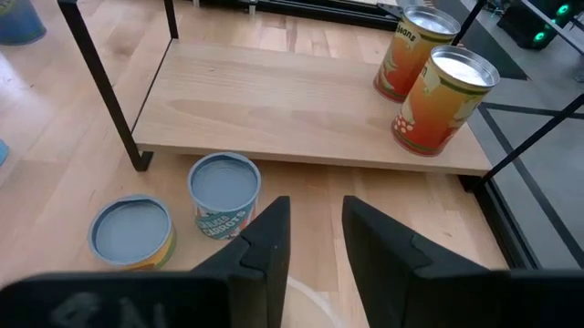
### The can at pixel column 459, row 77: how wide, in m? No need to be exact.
0.07 m

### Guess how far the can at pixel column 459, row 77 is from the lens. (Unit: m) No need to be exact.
0.27 m

